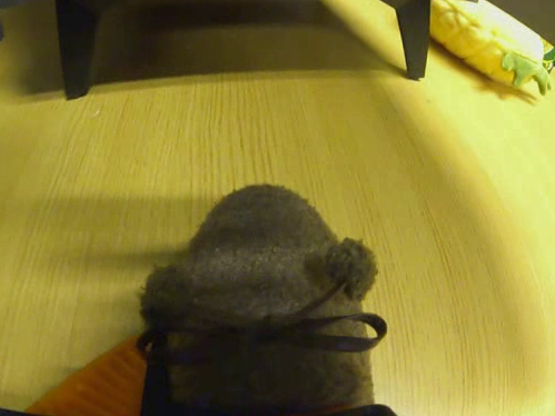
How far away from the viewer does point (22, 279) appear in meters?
0.177

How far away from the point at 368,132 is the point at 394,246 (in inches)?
4.33

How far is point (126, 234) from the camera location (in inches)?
8.13

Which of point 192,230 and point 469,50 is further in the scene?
point 469,50

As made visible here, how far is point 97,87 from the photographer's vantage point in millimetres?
277

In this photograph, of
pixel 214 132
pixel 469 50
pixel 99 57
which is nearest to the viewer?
pixel 214 132

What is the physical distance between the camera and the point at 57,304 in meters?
0.175

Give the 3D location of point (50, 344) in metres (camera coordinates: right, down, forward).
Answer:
(-0.119, 0.091, 0.161)

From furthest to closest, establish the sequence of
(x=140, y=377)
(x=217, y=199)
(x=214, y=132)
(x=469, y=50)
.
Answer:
(x=469, y=50)
(x=214, y=132)
(x=217, y=199)
(x=140, y=377)

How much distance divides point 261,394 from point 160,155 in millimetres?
198

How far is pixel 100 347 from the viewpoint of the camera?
166mm

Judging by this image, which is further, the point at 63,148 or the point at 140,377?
the point at 63,148

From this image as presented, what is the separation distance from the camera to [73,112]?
0.257 m

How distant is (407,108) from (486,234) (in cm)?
14.5

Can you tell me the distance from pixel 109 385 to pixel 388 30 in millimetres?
483

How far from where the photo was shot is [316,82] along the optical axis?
1.018ft

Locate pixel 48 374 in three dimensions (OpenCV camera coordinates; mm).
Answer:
(-116, 109, 150)

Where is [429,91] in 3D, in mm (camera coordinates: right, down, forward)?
(160, -126, 329)

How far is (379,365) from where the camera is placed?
0.181 meters

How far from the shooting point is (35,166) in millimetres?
223

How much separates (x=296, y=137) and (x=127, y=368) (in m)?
0.213

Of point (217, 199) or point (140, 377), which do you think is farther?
point (217, 199)

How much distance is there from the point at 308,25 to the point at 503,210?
310 mm
